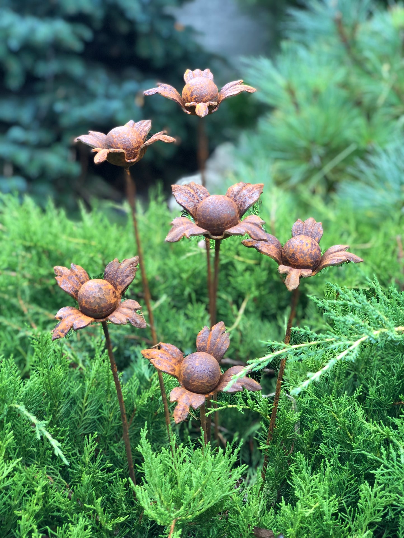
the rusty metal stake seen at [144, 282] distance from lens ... 69 centimeters.
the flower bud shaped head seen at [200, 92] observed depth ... 59 centimeters.
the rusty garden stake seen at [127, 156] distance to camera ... 59 centimeters.
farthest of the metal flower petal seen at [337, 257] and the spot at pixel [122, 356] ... The spot at pixel [122, 356].
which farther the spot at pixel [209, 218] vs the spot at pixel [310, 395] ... The spot at pixel [310, 395].
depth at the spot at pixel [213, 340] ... 57 centimeters.
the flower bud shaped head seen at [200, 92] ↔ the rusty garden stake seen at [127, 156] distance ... 8 centimeters.
